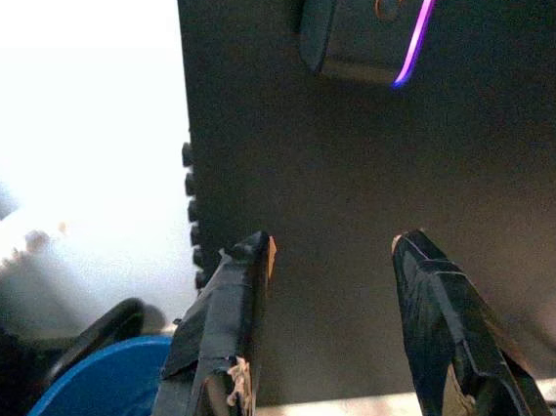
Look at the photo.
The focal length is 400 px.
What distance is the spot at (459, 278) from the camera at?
about 8.0 centimetres
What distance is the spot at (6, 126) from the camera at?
about 53.4 centimetres
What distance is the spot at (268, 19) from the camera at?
about 30.7 centimetres
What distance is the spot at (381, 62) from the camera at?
about 25.2 centimetres
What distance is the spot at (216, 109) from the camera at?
about 36.1 centimetres
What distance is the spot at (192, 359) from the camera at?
about 6.5 centimetres
